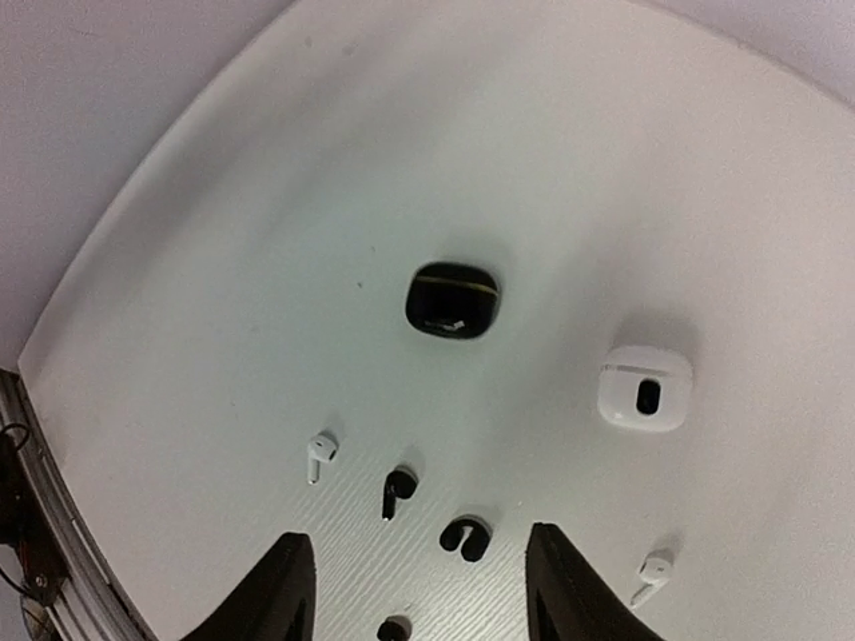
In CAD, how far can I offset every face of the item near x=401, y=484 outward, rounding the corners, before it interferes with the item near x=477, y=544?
About 1 inch.
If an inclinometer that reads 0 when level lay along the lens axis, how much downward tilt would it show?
About 67°.
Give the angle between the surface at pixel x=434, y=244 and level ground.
About 0°.
